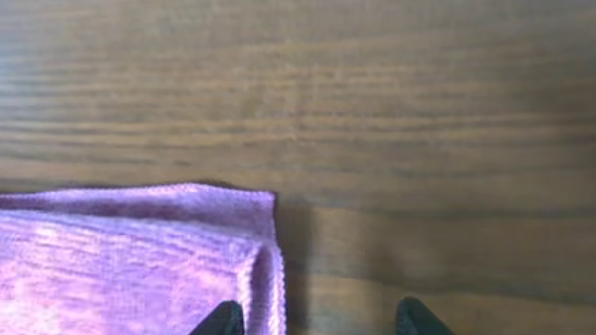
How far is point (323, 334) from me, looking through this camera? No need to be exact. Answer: Its depth is about 15 centimetres.
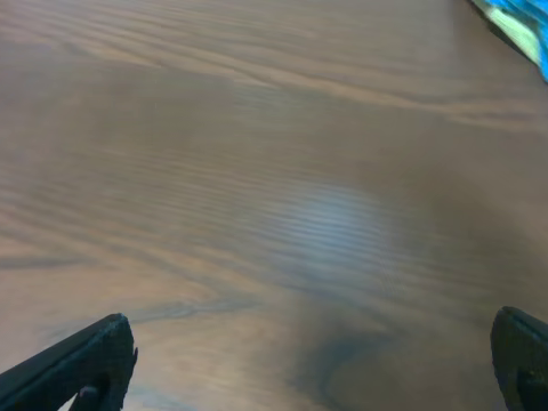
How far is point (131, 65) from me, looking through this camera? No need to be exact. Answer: Its depth is about 33 centimetres.
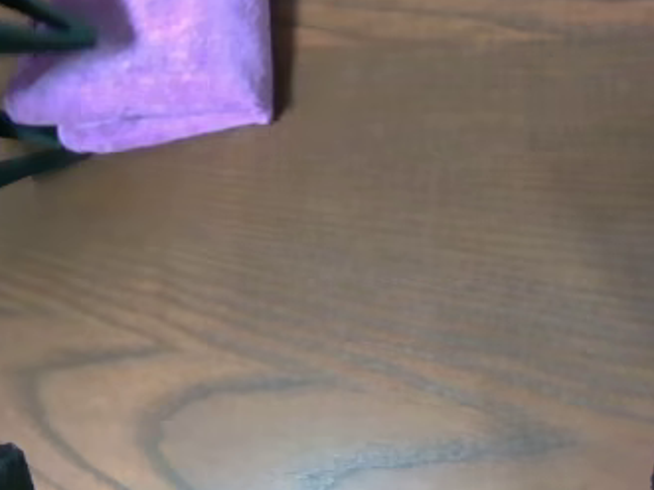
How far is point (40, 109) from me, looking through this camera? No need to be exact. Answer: Its depth is about 37 centimetres.
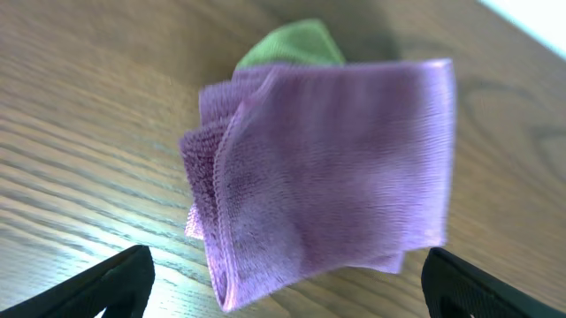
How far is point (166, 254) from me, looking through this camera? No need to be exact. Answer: Its depth is about 21 centimetres.
